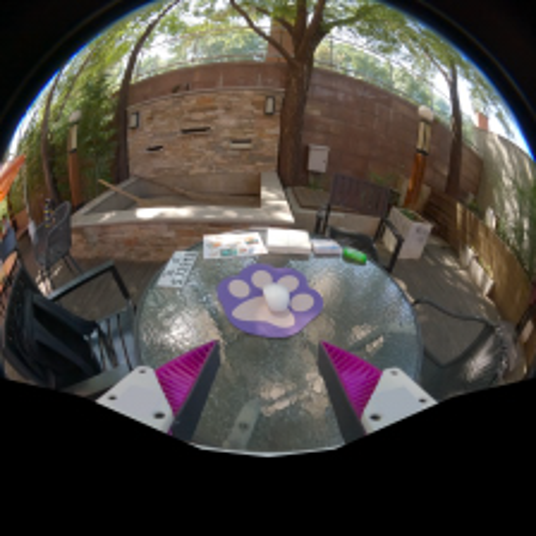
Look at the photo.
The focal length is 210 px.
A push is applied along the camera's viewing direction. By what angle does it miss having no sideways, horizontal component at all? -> 52 deg.
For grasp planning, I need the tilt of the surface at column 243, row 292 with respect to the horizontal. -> 0 deg.
